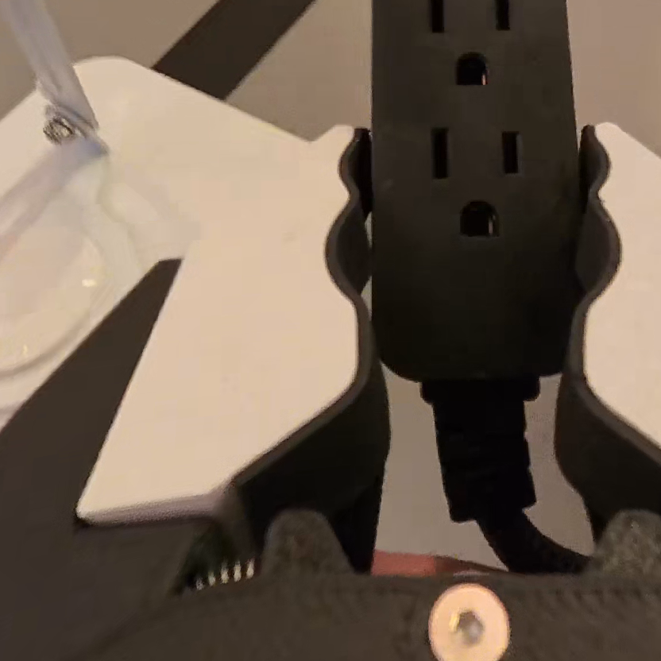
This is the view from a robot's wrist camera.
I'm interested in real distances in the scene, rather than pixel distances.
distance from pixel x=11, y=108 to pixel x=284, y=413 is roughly 32 cm
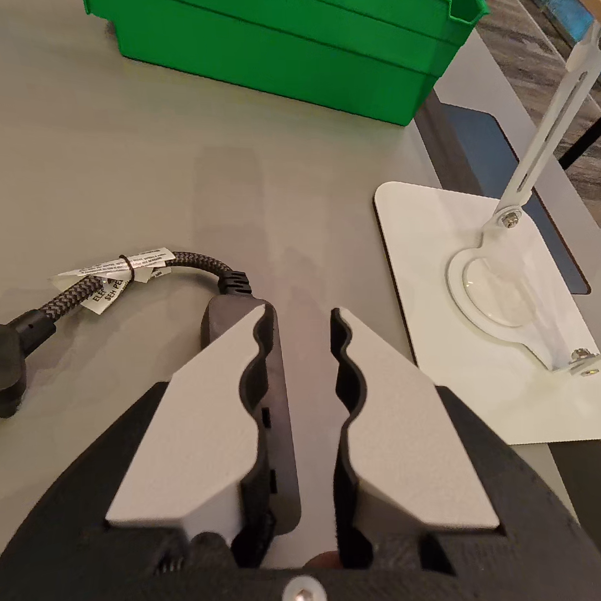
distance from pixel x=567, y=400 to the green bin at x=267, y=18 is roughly 36 cm
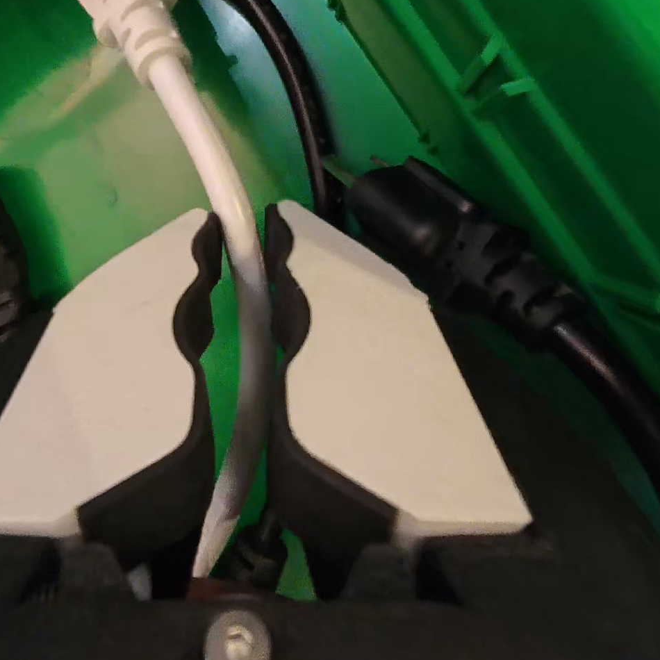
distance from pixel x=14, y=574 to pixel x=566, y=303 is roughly 10 cm
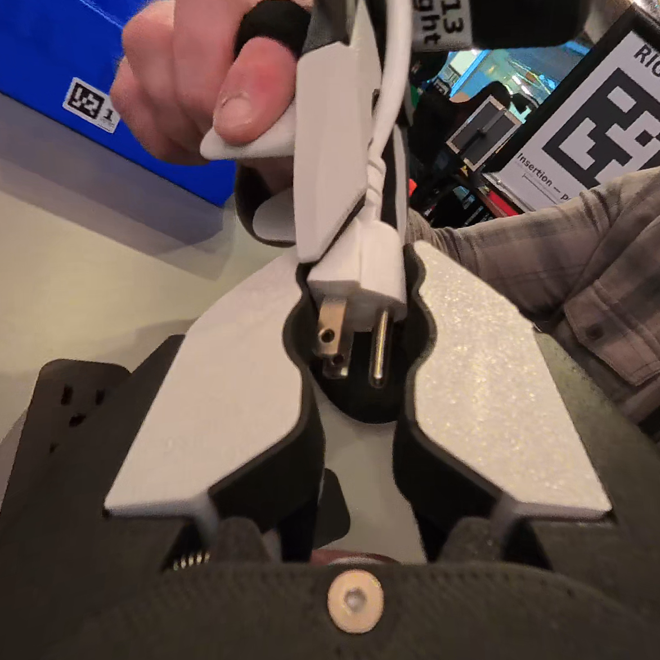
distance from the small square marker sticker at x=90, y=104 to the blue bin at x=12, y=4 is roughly 8 cm
